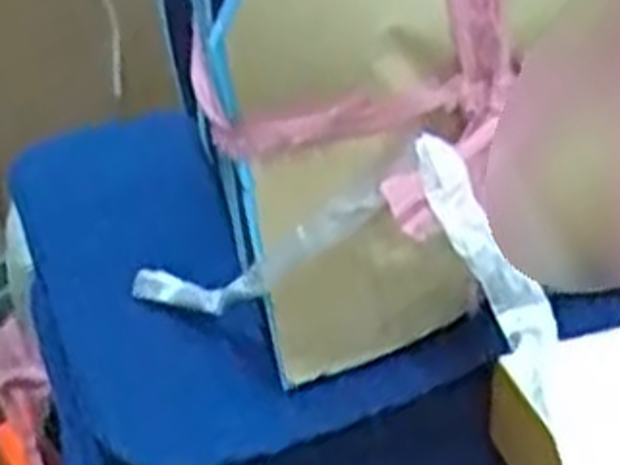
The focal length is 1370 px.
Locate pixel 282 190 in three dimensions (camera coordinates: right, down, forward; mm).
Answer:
(-9, -13, 433)

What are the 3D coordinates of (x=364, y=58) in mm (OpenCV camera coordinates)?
(17, -55, 429)

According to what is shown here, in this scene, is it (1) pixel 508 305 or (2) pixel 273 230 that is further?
(2) pixel 273 230

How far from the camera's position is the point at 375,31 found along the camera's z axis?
0.423 metres

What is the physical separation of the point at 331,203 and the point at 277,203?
0.019m

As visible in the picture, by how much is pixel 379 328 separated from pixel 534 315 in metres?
0.082

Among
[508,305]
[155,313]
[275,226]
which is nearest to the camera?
[508,305]

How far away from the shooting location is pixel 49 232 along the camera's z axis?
1.848 feet

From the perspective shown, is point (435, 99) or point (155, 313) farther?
point (155, 313)

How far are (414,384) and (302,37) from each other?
0.123m

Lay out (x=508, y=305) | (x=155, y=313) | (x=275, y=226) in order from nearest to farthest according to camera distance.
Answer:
(x=508, y=305), (x=275, y=226), (x=155, y=313)

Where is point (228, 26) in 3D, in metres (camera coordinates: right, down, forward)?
(-0.025, -0.063, 0.413)

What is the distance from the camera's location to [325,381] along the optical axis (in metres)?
0.474

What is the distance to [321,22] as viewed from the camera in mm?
419

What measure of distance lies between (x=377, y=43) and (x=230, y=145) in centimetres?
5.7

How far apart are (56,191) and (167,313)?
0.092 meters

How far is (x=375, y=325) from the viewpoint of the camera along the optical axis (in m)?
0.464

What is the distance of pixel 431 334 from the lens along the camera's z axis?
0.481 m

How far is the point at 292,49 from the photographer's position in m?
0.421

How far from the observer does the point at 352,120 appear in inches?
16.88

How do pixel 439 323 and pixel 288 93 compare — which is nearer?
pixel 288 93

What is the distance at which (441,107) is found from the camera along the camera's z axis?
42.9cm

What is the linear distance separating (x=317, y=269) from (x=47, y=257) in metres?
0.161
